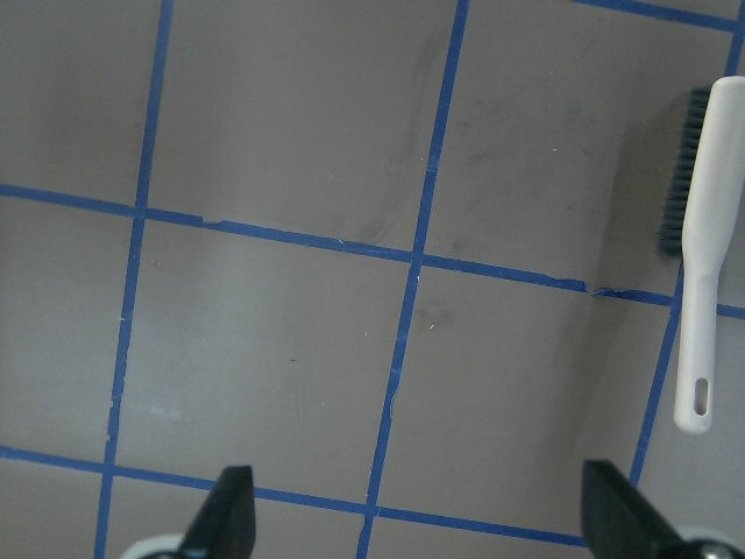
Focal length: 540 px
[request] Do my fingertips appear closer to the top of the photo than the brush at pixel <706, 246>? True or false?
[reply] False.
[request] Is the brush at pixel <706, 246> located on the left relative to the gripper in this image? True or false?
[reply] False.
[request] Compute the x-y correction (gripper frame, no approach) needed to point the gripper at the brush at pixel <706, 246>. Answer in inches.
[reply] right by 9.5, up by 2.3
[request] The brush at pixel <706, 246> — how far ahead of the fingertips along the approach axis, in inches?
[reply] 10.5
